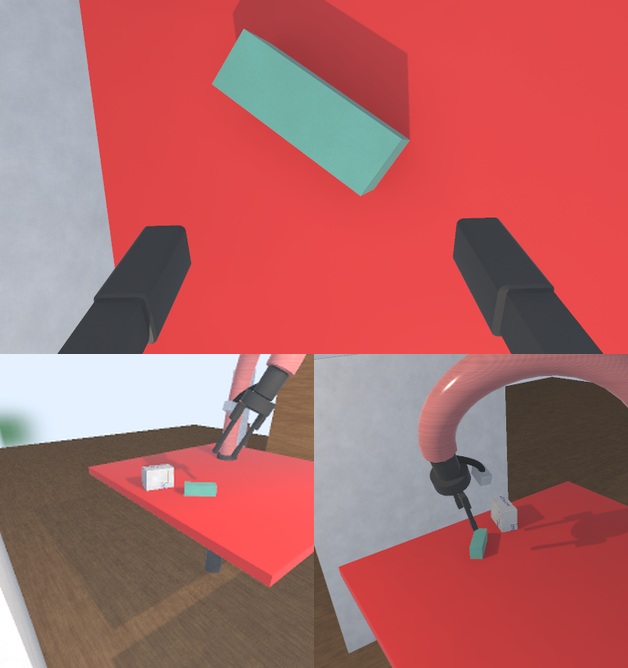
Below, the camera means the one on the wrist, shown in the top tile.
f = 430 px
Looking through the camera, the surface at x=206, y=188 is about 10.1 inches away.
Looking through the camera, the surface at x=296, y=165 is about 9.4 inches away.
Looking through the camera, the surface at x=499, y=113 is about 8.0 inches away.
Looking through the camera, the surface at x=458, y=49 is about 8.2 inches away.
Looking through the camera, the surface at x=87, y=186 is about 27.9 inches away.
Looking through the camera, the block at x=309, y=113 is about 7.8 inches away.
